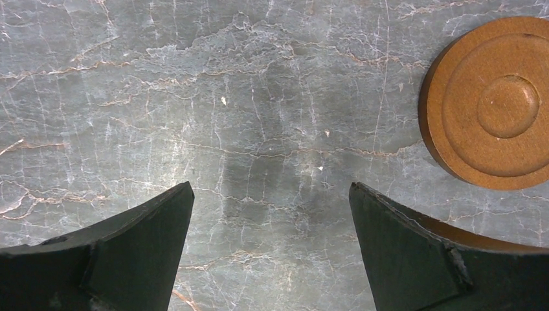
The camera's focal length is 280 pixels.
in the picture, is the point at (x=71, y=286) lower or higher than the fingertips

In the picture, the point at (x=71, y=286) appears lower than the fingertips.

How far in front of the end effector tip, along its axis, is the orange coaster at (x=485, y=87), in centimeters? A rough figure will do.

Estimated 7 cm.

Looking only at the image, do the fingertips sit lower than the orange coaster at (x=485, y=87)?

Yes.

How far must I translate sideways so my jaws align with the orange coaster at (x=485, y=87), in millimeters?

Roughly 138 mm right.

